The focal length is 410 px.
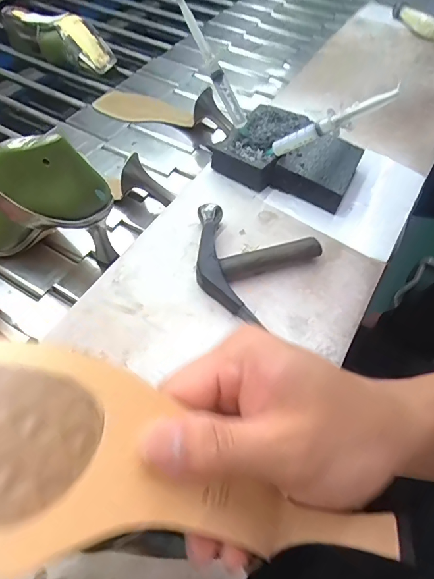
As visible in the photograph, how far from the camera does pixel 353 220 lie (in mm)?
476

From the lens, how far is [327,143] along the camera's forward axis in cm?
50.3

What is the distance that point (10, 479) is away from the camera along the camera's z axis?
136 mm

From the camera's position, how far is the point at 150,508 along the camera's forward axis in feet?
0.514

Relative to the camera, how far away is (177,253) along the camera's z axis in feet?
1.455

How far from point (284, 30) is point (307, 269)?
2.466 feet

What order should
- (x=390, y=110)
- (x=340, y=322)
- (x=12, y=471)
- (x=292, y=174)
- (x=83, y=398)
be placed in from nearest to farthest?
(x=12, y=471)
(x=83, y=398)
(x=340, y=322)
(x=292, y=174)
(x=390, y=110)

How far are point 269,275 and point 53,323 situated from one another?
0.786 ft

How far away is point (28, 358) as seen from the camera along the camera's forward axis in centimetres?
15.6

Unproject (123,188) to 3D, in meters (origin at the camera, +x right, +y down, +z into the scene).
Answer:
(-0.121, -0.132, 0.527)

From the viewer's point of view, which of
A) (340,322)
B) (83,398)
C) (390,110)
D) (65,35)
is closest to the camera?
(83,398)

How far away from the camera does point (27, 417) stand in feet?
0.480

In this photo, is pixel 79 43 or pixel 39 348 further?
pixel 79 43

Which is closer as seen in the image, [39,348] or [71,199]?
[39,348]

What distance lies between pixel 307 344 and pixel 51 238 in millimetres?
346

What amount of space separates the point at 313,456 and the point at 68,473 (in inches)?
3.70

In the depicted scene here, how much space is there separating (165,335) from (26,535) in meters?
0.253

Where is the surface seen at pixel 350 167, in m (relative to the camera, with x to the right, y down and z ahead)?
(0.160, -0.146, 0.485)

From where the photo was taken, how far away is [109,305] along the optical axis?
0.399 meters

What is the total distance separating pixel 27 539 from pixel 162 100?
2.370 ft

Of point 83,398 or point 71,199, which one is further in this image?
point 71,199

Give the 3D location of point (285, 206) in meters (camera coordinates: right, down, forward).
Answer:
(0.082, -0.099, 0.484)

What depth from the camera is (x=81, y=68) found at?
75.4cm
